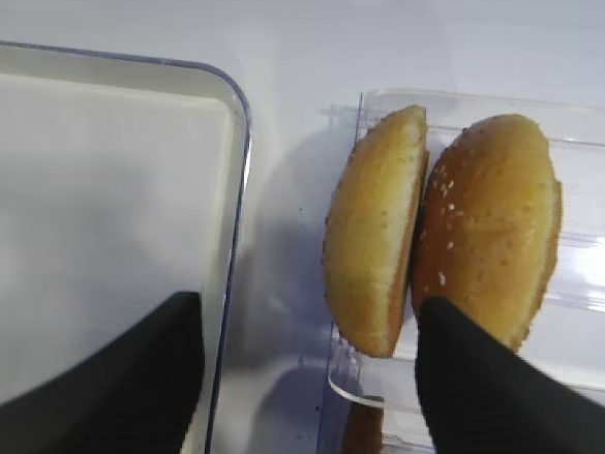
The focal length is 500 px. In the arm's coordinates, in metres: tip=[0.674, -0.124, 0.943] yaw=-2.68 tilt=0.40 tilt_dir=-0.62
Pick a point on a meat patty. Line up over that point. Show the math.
Meat patty: pixel (363, 441)
Spot straight below the gripper: (339, 291)
Offset right in the picture ~ 0.006 m
Offset up in the picture ~ -0.057 m
Picture right, in the arm's axes = (cos(yaw), sin(yaw)) = (cos(-2.68), sin(-2.68)) = (-0.895, -0.445)
Picture up, in the arm's axes = (-sin(yaw), cos(yaw)) = (0.445, -0.895)
Move = offset right * picture right + offset up * picture up = 0.006 * (-0.895, -0.445) + (-0.057) * (0.445, -0.895) = (-0.031, 0.048) m
Target = tip + move = (0.674, -0.124) + (-0.031, 0.048) = (0.643, -0.076) m
Length of the move = sqrt((-0.031)**2 + 0.048**2) = 0.057 m
Already lined up (within 0.02 m)? 0.057 >= 0.02, so no
